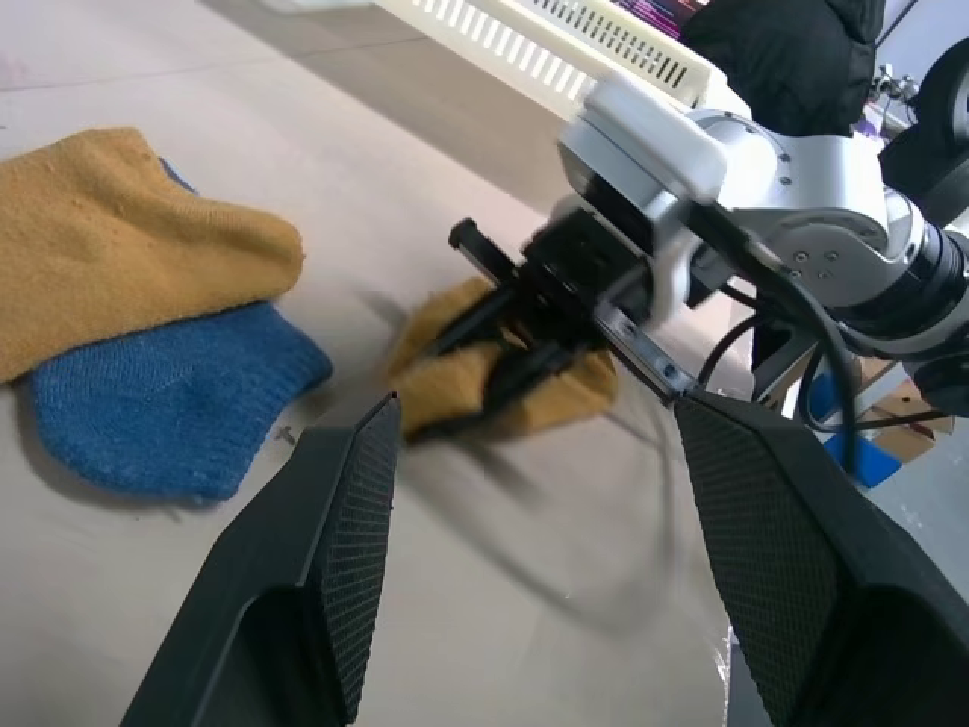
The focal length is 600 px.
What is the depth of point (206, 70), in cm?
36.1
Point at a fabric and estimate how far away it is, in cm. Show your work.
Location: (159, 412)
Edges: (48, 448), (321, 380)
Size in pixels = √((321 - 48)² + (448 - 380)²) = 281 px
Real size ≈ 8.6 cm
Distance from the camera = focal length × real size / size in pixels = 600 × 8.6 / 281 = 18.4 cm
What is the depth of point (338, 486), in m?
0.070
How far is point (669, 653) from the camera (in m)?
0.205
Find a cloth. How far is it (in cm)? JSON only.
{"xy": [112, 250], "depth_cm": 20.4}
